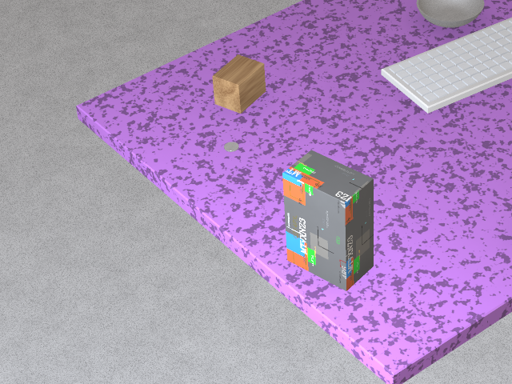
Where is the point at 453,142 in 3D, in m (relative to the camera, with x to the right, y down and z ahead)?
(0.303, -0.076, 2.045)

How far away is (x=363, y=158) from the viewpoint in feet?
6.65

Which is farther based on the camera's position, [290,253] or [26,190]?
[26,190]

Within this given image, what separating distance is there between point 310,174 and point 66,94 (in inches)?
84.46

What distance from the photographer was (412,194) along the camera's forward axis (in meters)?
1.96

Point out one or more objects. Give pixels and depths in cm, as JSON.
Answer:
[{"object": "block", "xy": [239, 83], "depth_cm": 209.9}]

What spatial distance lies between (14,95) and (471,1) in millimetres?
1831

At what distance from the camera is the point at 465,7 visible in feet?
7.61

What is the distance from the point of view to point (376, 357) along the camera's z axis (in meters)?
1.71

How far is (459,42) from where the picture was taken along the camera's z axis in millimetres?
2222

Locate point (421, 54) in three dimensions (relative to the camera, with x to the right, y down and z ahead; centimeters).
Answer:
(27.4, -22.7, 220.6)

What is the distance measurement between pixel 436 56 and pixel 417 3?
14.1cm

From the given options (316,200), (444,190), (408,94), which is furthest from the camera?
(408,94)

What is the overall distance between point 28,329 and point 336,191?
1.53m

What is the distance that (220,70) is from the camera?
2131mm

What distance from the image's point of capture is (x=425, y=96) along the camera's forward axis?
6.929ft

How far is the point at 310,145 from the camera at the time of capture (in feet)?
6.76

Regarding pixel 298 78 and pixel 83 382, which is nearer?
pixel 298 78
